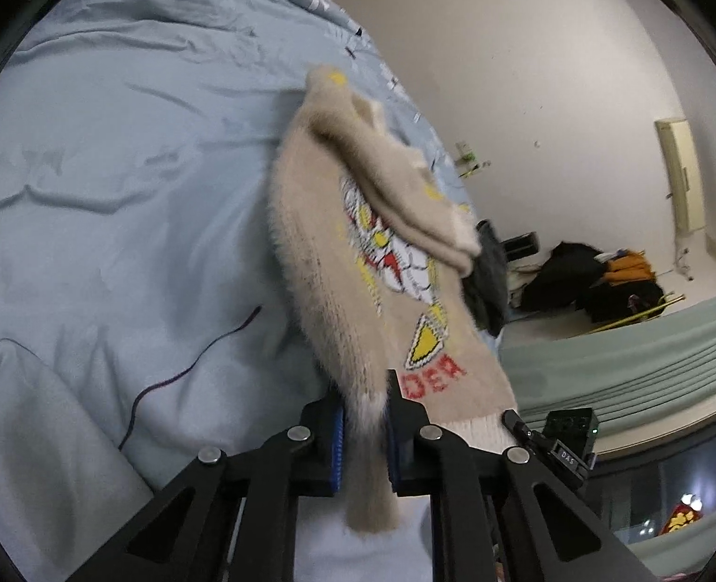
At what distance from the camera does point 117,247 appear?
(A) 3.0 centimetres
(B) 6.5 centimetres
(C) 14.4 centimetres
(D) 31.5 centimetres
C
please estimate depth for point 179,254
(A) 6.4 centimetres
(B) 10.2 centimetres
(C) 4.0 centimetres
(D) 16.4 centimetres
D
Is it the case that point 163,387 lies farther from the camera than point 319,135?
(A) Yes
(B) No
B
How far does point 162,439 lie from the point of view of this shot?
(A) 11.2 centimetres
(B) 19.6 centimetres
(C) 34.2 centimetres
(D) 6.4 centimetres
A
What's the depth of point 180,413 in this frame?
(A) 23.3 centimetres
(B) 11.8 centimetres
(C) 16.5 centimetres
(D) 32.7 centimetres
B
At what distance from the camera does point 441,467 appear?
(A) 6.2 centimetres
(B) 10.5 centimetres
A
